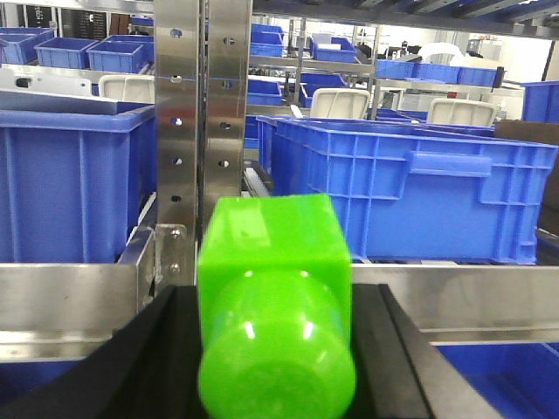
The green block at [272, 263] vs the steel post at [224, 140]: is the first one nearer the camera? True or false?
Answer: true
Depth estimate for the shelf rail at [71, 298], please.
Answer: 44.6 cm
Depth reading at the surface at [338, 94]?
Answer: 250.4 cm
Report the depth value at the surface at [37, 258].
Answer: 44.7 cm
